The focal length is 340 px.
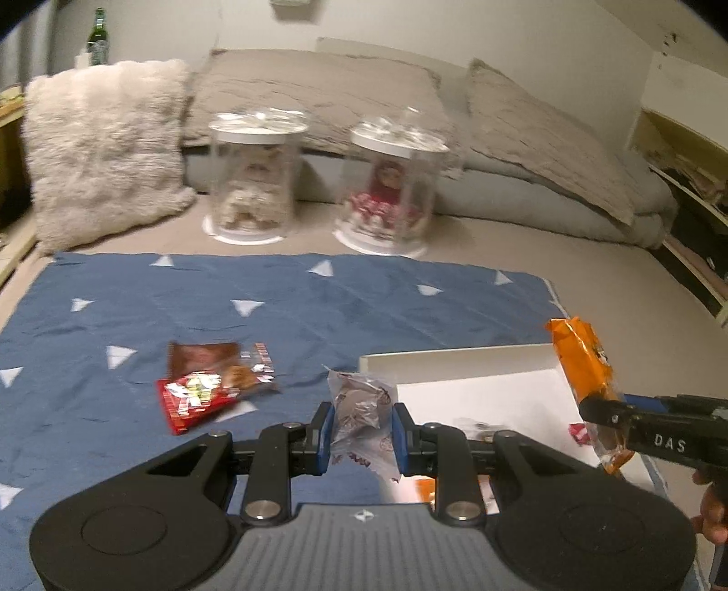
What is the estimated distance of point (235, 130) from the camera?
1.500 feet

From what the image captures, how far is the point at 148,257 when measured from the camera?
0.46 m

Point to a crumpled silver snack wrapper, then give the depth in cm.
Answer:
(359,404), 14.3 cm

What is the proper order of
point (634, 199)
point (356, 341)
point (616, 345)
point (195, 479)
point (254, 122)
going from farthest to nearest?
point (634, 199), point (616, 345), point (254, 122), point (356, 341), point (195, 479)

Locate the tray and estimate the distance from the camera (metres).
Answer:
(455, 358), 0.384 metres

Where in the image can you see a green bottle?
(98, 38)

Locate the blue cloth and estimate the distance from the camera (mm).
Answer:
(272, 299), 453 mm

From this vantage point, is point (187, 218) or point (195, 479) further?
point (187, 218)

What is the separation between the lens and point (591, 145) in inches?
33.70

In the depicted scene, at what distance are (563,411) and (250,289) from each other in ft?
1.53

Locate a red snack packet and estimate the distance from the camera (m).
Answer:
(194,400), 0.307 m

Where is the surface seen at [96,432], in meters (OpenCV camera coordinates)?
(-0.274, 0.103, 0.257)

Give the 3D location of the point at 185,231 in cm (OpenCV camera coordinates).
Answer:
(-34.3, -19.4, 57.1)

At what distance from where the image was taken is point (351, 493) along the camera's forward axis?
0.29m

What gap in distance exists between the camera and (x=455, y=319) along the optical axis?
485 mm

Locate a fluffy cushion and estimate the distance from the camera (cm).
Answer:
(105,150), 39.4 cm

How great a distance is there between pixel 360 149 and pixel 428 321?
0.36 metres

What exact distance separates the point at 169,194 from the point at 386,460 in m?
0.67

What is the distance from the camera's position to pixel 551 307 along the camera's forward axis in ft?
1.83

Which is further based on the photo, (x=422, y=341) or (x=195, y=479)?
(x=422, y=341)

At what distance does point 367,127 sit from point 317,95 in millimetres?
242

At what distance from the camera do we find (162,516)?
0.171 feet

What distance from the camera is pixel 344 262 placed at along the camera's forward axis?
533 millimetres
